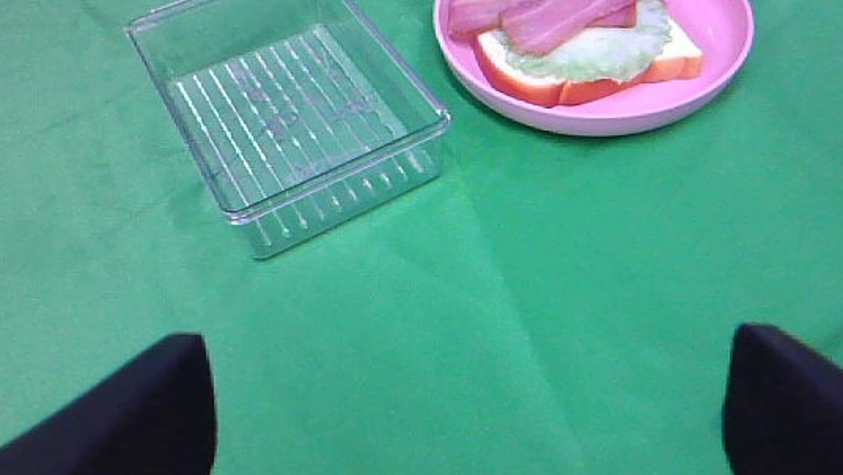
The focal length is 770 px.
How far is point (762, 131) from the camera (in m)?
0.486
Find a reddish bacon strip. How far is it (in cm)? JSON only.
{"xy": [566, 8], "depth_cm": 51.6}
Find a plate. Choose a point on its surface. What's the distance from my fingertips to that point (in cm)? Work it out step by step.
Where the fingertips would meet: pixel (466, 383), depth: about 12.1 cm
Plate: pixel (706, 0), depth: about 54.6 cm
Forward = object depth - fingertip depth = 54.6 - 12.1 = 42.5 cm
Right of the fingertips: about 16.8 cm
Down from the fingertips: about -15.7 cm
Straight-line distance = sqrt(forward^2 + right^2 + down^2) = sqrt(42.5^2 + 16.8^2 + (-15.7)^2) = 48.3 cm
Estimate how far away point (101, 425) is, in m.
0.088
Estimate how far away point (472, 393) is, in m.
0.379
